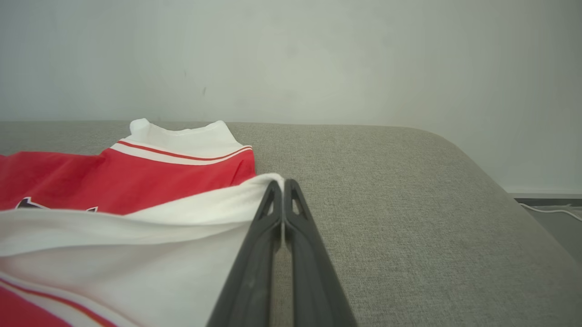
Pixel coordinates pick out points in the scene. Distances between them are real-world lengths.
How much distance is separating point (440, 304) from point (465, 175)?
19.2cm

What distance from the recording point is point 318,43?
1.362 ft

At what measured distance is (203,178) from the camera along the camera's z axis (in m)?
0.210

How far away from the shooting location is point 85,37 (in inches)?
15.65

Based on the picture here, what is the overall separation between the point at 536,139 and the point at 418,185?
1.832 feet

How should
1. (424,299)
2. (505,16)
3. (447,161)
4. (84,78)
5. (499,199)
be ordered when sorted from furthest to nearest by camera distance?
(84,78) > (505,16) > (447,161) > (499,199) > (424,299)

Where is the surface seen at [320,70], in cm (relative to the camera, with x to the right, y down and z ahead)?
(6.0, -18.3, 44.2)

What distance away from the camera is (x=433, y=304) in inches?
5.86

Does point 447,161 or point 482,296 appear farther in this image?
point 447,161

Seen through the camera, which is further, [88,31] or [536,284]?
[88,31]

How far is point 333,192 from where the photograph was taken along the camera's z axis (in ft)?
0.718

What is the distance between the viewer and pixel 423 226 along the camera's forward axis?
7.85 inches

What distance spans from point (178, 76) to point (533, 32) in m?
0.691

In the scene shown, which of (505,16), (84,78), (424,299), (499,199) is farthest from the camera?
(84,78)

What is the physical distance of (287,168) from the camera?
241 millimetres

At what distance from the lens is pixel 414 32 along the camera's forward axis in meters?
0.404

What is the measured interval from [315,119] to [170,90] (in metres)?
0.311

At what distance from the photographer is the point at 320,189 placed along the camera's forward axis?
0.220 meters

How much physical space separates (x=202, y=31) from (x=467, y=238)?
48.6cm

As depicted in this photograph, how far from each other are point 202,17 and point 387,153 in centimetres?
38.4

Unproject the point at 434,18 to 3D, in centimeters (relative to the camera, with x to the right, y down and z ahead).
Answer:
(25.8, -26.0, 39.1)

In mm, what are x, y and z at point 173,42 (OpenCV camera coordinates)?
(-218, -223, 410)

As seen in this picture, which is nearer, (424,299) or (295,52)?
(424,299)
